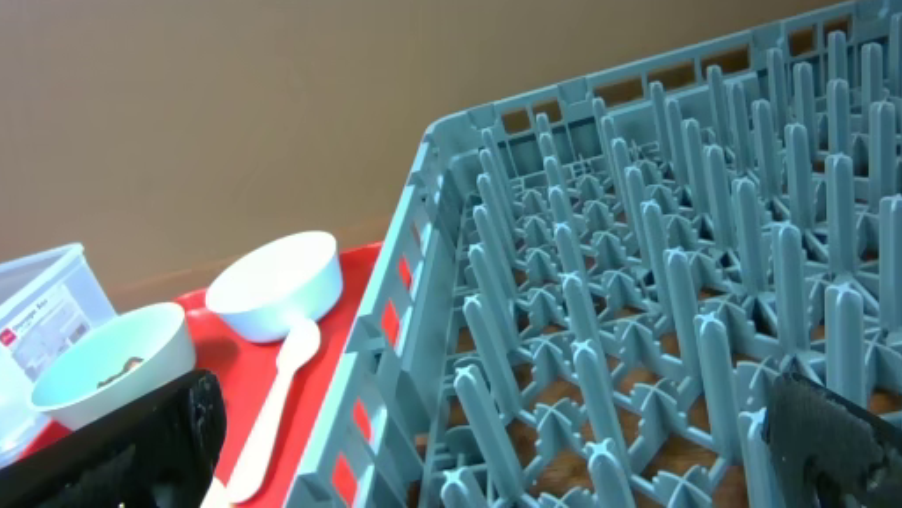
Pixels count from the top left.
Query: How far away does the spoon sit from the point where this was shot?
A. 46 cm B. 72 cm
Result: A
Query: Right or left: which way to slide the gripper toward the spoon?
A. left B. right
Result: A
